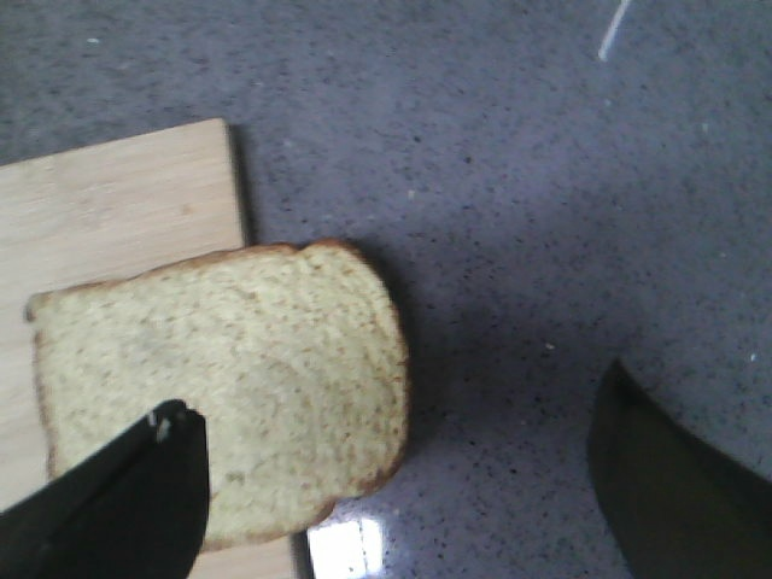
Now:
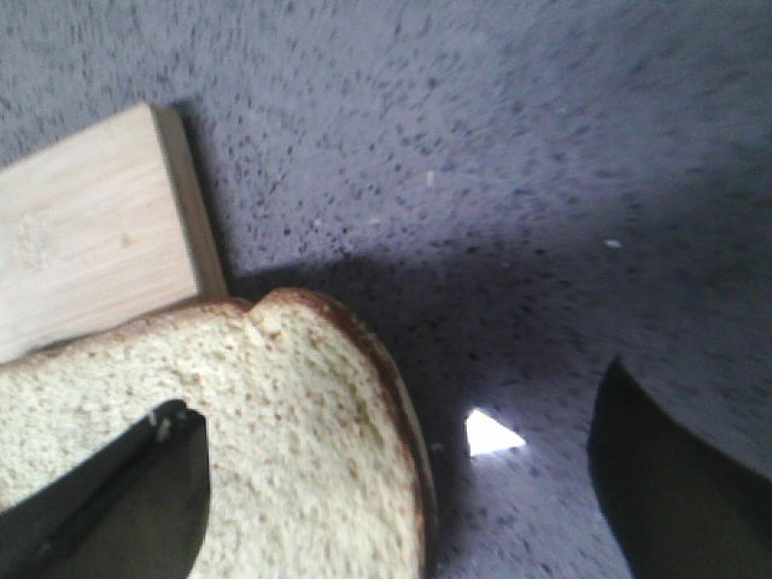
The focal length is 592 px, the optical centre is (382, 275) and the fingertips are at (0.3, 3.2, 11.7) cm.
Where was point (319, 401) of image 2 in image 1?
[346, 310]
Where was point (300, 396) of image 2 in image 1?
[333, 306]
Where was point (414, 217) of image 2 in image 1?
[398, 217]
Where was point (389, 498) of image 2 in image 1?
[390, 372]
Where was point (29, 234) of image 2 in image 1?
[92, 199]
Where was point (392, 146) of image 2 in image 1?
[387, 172]
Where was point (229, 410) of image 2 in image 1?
[279, 316]
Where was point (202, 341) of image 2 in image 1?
[263, 269]
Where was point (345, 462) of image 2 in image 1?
[361, 349]
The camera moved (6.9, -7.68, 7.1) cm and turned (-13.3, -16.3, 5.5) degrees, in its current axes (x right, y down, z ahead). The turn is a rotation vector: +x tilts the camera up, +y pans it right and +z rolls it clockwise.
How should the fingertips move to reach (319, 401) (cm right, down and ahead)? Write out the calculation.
Match in image 1: (346, 310)
Lens distortion: small
Without the rotation = (346, 310) rotated by (13.3, 16.3, -5.5) degrees = (515, 165)
Shift in y = 165 - 401 = -236 px
Pixels from centre = 165 - 275 = -110 px
Depth = (focal length · move down - pixels from centre · move ahead) / shift = (592 · (-7.68) - (-110) · 7.1) / (-236) = (-4546.56 - (-781)) / (-236) = -3765.56 / (-236) = 16.0 cm
Right of the camera = (x - centre x) · depth / focal length = (319 - 382) · 16.0 / 592 = -1.7 cm
Down from the camera = (y - centre y) · depth / focal length = (401 - 275) · 16.0 / 592 = 3.4 cm
Offset = (right, down, depth) - fingertips = (-1.7, 3.4, 16.0) - (0.3, 3.2, 11.7) = (-2.0, 0.2, 4.3) cm
Between the fingers? no
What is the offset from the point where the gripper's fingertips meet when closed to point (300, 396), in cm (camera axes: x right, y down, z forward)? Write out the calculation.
Match in image 1: (333, 306)
Lens distortion: small
Without the rotation = (333, 306) rotated by (13.3, 16.3, -5.5) degrees = (501, 162)
Shift in y = 162 - 396 = -234 px
Pixels from centre = 162 - 275 = -113 px
Depth = (focal length · move down - pixels from centre · move ahead) / shift = (592 · (-7.68) - (-113) · 7.1) / (-234) = (-4546.56 - (-802.3)) / (-234) = -3744.26 / (-234) = 16.0 cm
Right of the camera = (x - centre x) · depth / focal length = (300 - 382) · 16.0 / 592 = -2.2 cm
Down from the camera = (y - centre y) · depth / focal length = (396 - 275) · 16.0 / 592 = 3.3 cm
Offset = (right, down, depth) - fingertips = (-2.2, 3.3, 16.0) - (0.3, 3.2, 11.7) = (-2.5, 0.1, 4.3) cm
Between the fingers? no
